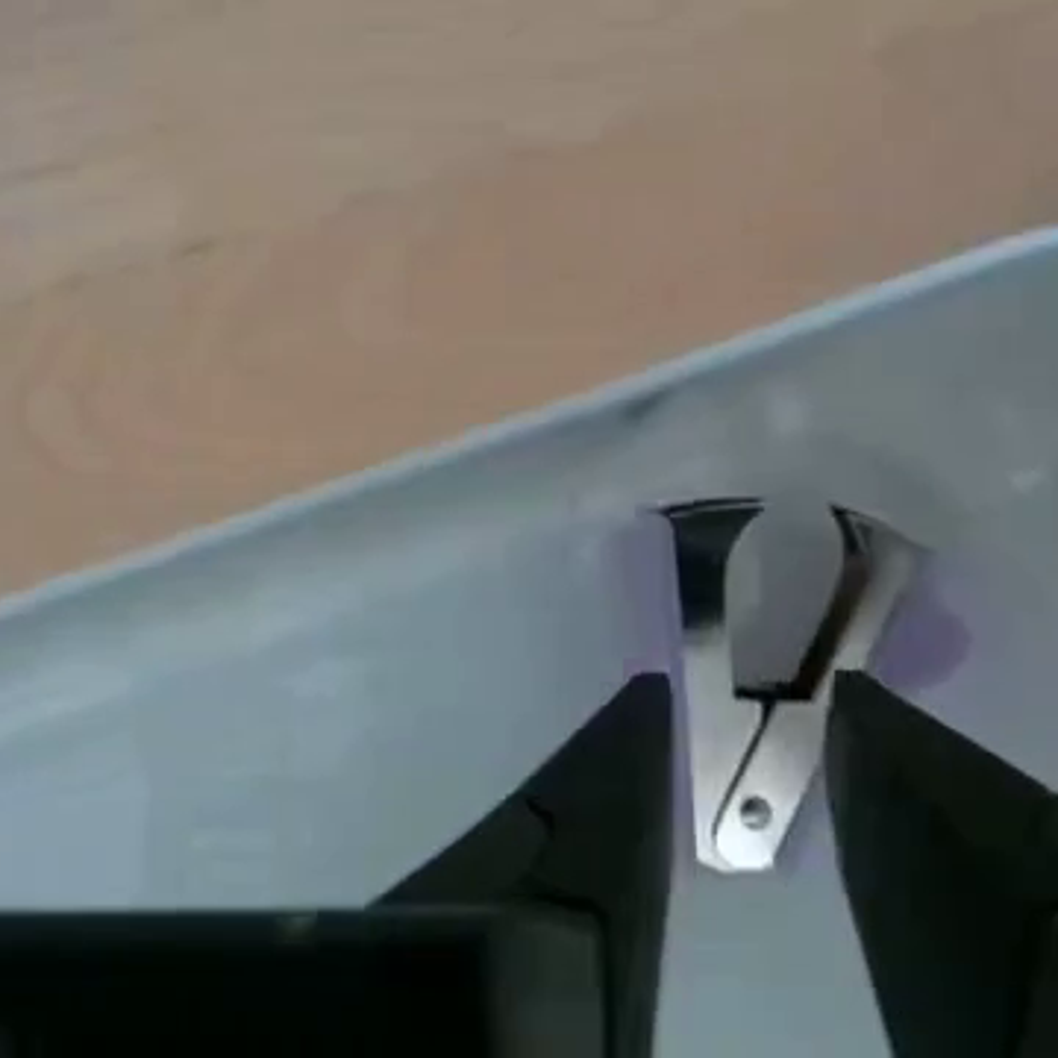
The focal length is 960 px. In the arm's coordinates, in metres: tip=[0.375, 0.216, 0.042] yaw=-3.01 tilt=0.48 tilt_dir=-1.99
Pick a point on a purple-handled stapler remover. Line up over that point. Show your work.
Purple-handled stapler remover: pixel (771, 662)
Going straight down, the gripper lands at: (651, 674)
Gap right in the picture ≈ 0.017 m
Gap up in the picture ≈ 0.002 m
Picture right, in the arm's axes = (cos(yaw), sin(yaw)) = (cos(-3.01), sin(-3.01)) = (-0.991, -0.131)
Picture up, in the arm's axes = (-sin(yaw), cos(yaw)) = (0.131, -0.991)
Move = gap right × picture right + gap up × picture up = 0.017 × (-0.991, -0.131) + 0.002 × (0.131, -0.991) = (-0.017, -0.004) m
New position = tip + move = (0.375, 0.216) + (-0.017, -0.004) = (0.358, 0.212) m
Distance to move = √((-0.017)² + (-0.004)²) = 0.017 m
Lined up before moving (within 0.02 m)? 0.017 < 0.02, so yes
